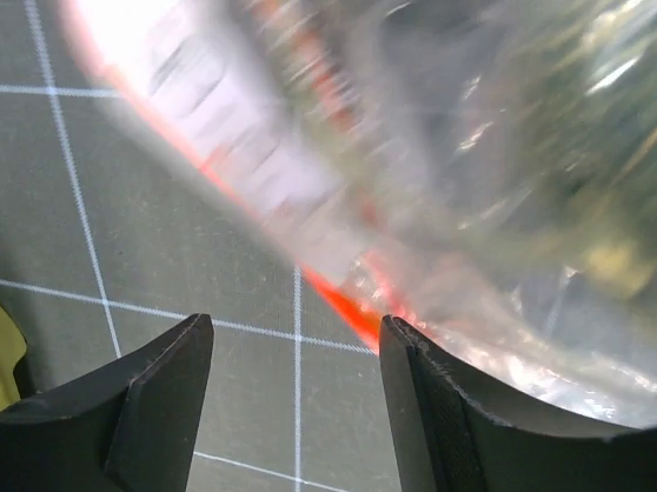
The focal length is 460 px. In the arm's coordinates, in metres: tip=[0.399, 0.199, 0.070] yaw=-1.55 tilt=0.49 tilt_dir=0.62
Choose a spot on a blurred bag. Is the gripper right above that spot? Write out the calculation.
Blurred bag: at (490, 165)
Going straight down, the gripper lands at: (333, 257)
Gap right in the image ≈ 0.056 m
Gap up in the image ≈ 0.045 m
Image right, in the arm's axes = (cos(yaw), sin(yaw)) = (cos(-1.55), sin(-1.55)) = (0.021, -1.000)
Image up, in the arm's axes = (-sin(yaw), cos(yaw)) = (1.000, 0.021)
Move = gap right * image right + gap up * image up = 0.056 * (0.021, -1.000) + 0.045 * (1.000, 0.021) = (0.046, -0.055) m
Goal = tip + move = (0.399, 0.199) + (0.046, -0.055) = (0.445, 0.144) m
Distance to move = sqrt(0.046^2 + (-0.055)^2) = 0.072 m
Lined up (within 0.02 m)? 0.072 >= 0.02, so no
